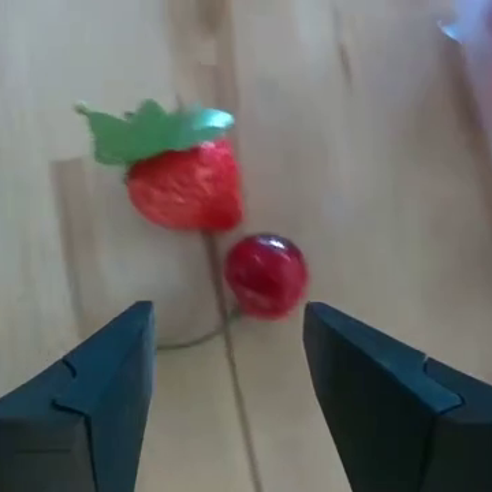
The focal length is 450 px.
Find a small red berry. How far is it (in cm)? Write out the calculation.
Position in the image: (265, 267)
Edge pixels: (248, 236), (287, 313)
Span in the image = sqrt((287 - 248)^2 + (313 - 236)^2) = 86 px
True span: about 2.5 cm
Depth = focal length * true span / span in the image = 450 * 2.5 / 86 = 13.1 cm
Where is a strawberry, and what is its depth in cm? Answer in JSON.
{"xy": [168, 145], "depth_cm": 11.5}
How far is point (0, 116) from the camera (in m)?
0.144
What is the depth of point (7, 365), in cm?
13.6
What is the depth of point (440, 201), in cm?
14.1
